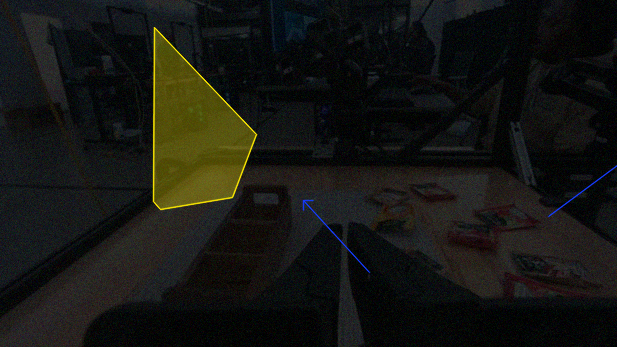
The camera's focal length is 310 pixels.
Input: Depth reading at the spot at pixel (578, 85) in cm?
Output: 63.9
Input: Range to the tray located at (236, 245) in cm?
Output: 40.2
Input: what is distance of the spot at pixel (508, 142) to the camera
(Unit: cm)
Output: 69.7
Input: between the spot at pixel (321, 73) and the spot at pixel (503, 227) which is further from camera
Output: spot at pixel (321, 73)
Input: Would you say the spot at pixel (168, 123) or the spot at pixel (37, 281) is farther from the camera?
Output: spot at pixel (168, 123)
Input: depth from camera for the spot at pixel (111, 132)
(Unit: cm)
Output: 420.7
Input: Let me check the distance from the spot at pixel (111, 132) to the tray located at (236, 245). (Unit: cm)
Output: 466.8
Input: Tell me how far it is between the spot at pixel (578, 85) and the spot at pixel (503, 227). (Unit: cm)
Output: 41.2
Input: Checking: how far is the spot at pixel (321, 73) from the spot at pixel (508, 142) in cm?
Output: 45.4
